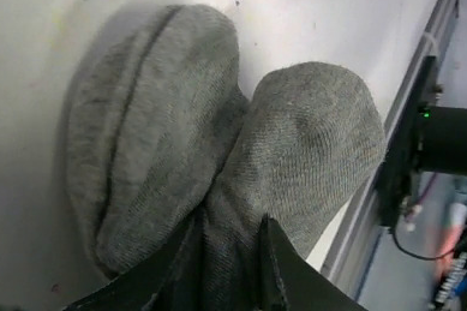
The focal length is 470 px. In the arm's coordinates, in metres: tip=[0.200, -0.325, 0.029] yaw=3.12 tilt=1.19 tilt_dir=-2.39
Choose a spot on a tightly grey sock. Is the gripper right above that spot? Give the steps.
Tightly grey sock: pixel (310, 142)
Going straight down, the gripper lands at: (232, 225)
Offset right in the picture: about 0.005 m
Offset up in the picture: about 0.028 m
Picture right, in the arm's axes = (cos(yaw), sin(yaw)) = (cos(3.12), sin(3.12)) = (-1.000, 0.022)
Picture up, in the arm's axes = (-sin(yaw), cos(yaw)) = (-0.022, -1.000)
Move = offset right * picture right + offset up * picture up = 0.005 * (-1.000, 0.022) + 0.028 * (-0.022, -1.000) = (-0.006, -0.028) m
New position = tip + move = (0.200, -0.325) + (-0.006, -0.028) = (0.194, -0.353) m
Distance to move = sqrt((-0.006)^2 + (-0.028)^2) = 0.029 m
Lined up (within 0.02 m)? 0.029 >= 0.02, so no
